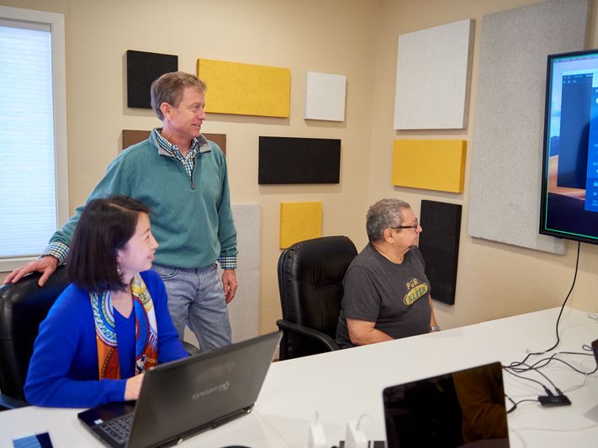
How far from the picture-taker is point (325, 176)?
3632mm

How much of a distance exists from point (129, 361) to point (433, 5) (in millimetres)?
2755

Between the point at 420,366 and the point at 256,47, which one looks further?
the point at 256,47

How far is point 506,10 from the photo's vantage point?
275 centimetres

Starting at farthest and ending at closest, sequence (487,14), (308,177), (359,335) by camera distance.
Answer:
(308,177)
(487,14)
(359,335)

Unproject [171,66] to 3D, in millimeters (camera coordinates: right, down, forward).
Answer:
(-717, -889, 3010)

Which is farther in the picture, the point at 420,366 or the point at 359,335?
the point at 359,335

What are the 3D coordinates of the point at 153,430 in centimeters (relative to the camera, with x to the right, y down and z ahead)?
(-32, 46, 118)

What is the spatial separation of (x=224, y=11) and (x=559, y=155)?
6.71ft

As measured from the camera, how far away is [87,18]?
9.15 feet

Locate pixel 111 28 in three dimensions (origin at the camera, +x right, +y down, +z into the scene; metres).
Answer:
(-1.00, -1.05, 2.86)

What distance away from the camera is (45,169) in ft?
9.23

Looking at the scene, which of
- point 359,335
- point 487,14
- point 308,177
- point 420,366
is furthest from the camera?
point 308,177

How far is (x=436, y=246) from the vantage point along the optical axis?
3.24m

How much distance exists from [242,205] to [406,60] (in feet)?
4.61

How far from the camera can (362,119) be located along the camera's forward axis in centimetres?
375

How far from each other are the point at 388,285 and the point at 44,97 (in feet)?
6.56

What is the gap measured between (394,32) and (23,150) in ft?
7.88

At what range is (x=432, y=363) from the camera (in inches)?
71.3

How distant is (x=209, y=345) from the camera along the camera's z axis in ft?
7.91

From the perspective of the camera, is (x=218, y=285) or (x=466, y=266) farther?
(x=466, y=266)

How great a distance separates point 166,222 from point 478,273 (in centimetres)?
178

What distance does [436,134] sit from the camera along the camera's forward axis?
3.23 meters
